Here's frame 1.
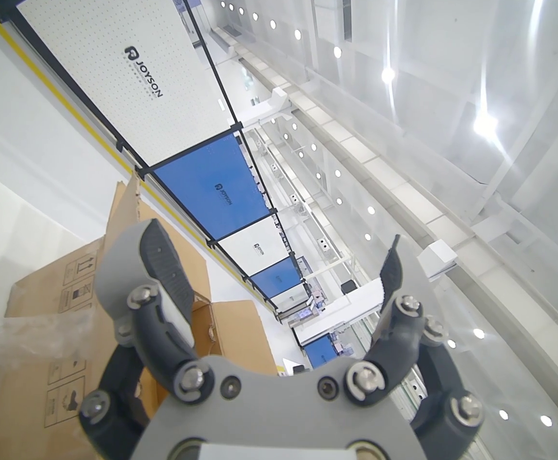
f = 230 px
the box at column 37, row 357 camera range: 0.19 m
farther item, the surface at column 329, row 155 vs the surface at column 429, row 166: the surface at column 329, row 155
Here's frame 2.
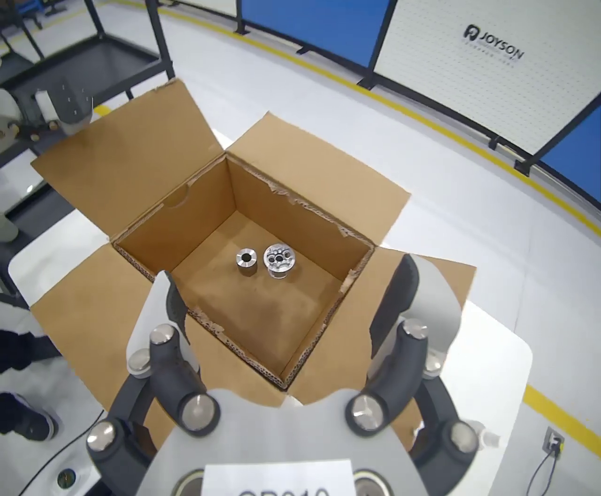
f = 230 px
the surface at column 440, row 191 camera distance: 1.52 m
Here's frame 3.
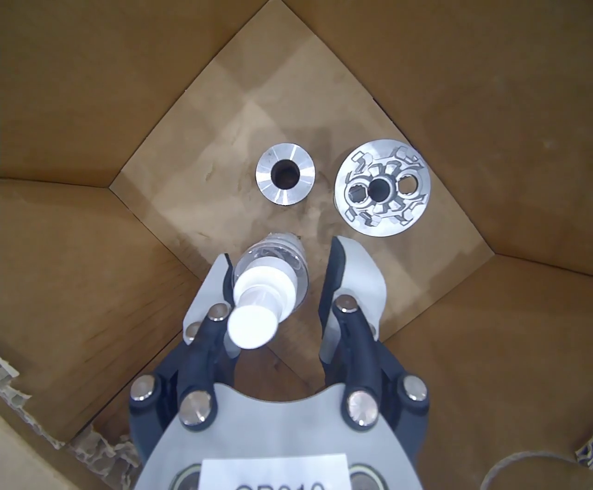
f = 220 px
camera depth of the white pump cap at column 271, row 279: 0.08 m
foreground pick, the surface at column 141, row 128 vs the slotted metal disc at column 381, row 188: the slotted metal disc at column 381, row 188
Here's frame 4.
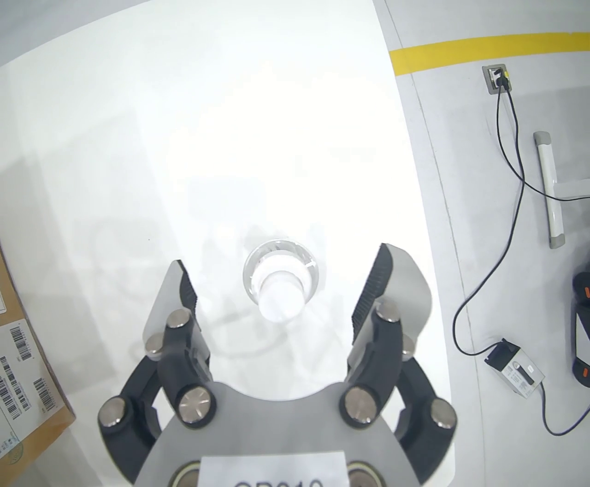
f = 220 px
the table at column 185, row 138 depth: 0.19 m
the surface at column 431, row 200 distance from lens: 0.87 m
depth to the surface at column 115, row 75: 0.18 m
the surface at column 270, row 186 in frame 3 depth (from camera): 0.14 m
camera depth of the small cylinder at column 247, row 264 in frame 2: 0.41 m
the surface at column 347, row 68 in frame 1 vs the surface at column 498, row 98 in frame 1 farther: the surface at column 347, row 68 in frame 1
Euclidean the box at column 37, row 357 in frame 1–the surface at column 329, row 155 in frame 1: 7.44 m
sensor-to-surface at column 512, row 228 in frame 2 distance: 1.44 m
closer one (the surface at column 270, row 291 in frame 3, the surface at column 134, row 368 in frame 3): the surface at column 270, row 291 in frame 3
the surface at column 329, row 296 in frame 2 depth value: 0.45 m
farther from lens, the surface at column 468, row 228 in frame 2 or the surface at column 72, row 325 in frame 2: the surface at column 468, row 228 in frame 2
